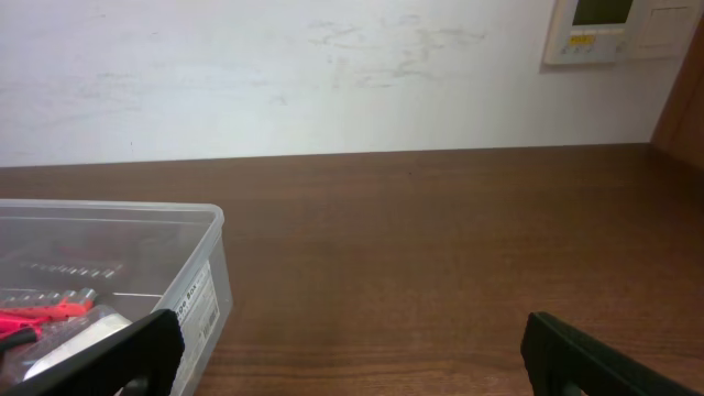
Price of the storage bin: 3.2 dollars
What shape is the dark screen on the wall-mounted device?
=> Rectangular.
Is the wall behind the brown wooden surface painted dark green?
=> No, it's white.
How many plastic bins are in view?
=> One.
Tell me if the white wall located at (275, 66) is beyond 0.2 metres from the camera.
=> Yes.
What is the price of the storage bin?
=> The storage bin costs 3.2 dollars.
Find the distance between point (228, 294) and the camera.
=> Approx. 0.313 metres.
